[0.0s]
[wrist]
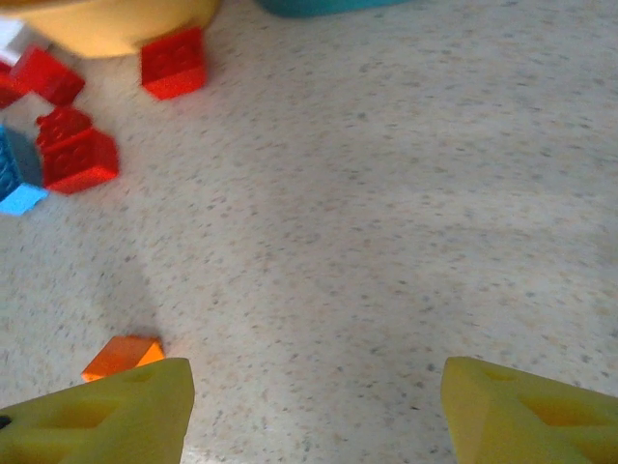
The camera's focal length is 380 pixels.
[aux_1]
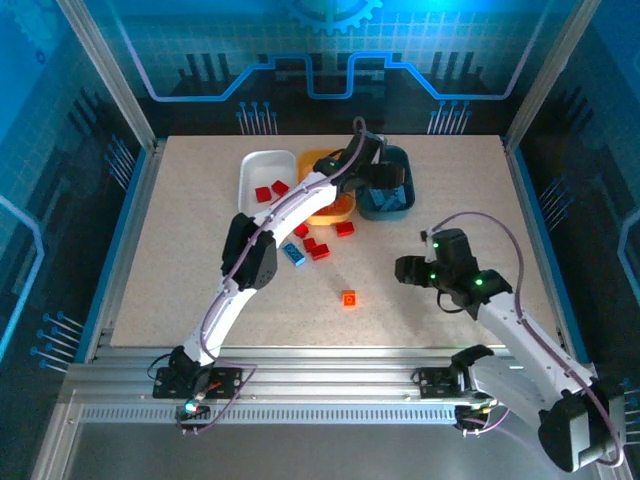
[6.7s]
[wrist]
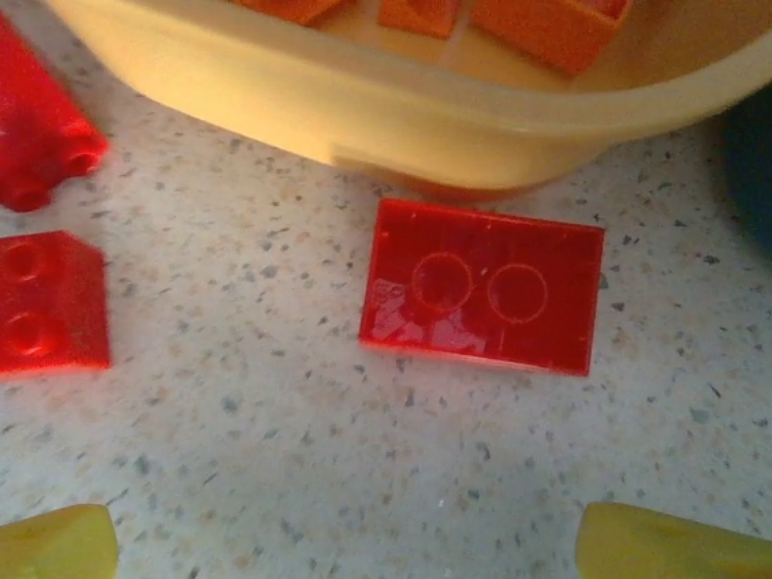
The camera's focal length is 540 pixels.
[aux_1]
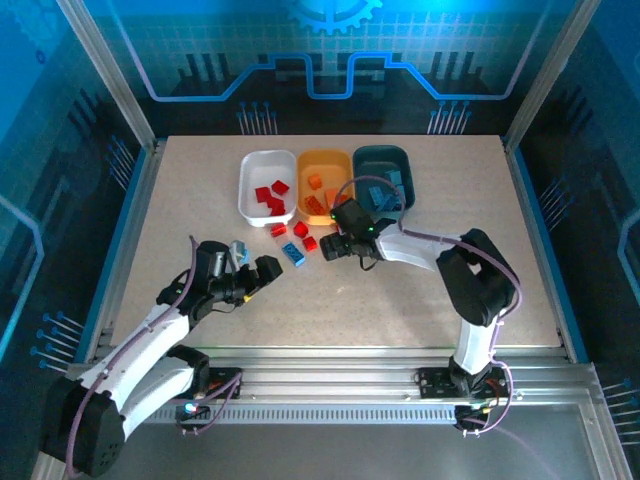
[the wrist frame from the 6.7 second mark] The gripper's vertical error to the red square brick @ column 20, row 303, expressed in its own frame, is 3 centimeters up.
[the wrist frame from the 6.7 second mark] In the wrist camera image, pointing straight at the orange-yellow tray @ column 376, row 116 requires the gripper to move up.
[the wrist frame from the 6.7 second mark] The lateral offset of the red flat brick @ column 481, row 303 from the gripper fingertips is 3 centimeters right.
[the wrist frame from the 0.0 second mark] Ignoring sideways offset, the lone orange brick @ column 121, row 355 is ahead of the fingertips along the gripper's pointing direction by 10 centimeters.
